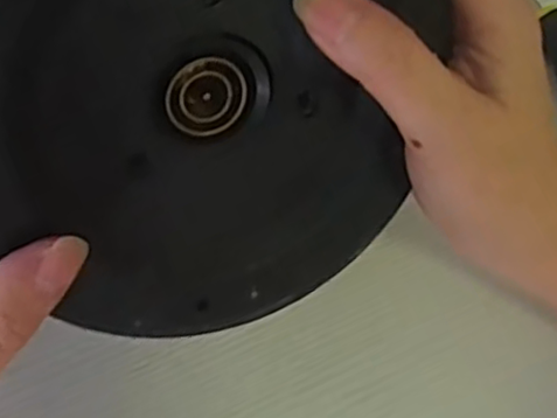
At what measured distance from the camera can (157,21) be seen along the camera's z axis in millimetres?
195

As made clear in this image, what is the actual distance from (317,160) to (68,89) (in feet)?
0.262

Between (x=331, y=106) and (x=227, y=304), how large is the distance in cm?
6.9

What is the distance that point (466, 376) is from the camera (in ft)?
1.014

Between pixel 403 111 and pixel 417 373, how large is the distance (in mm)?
139

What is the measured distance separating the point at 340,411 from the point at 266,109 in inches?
5.43

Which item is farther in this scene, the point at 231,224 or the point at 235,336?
the point at 235,336

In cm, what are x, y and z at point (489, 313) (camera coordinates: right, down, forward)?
(8.6, 4.2, 31.4)

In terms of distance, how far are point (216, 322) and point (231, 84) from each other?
2.93 inches

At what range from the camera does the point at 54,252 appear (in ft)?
0.645

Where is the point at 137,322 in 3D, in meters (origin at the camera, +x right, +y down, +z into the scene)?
(-0.042, 0.033, 0.227)

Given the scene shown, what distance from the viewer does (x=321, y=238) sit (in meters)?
0.244

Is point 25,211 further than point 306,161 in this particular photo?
No

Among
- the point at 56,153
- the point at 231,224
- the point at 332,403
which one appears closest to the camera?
the point at 56,153

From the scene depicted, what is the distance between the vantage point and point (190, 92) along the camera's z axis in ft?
0.700

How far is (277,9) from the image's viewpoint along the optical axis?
20.7cm

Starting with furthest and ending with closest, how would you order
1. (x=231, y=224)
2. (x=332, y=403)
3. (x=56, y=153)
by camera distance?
(x=332, y=403) > (x=231, y=224) > (x=56, y=153)

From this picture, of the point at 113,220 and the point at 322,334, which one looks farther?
the point at 322,334

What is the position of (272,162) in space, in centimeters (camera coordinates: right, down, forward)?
(-0.2, -1.4, 23.0)

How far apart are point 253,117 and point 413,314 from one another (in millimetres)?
133

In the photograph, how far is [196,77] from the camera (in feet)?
0.696

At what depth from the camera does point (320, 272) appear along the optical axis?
0.811 ft

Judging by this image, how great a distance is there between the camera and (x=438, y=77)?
8.03 inches
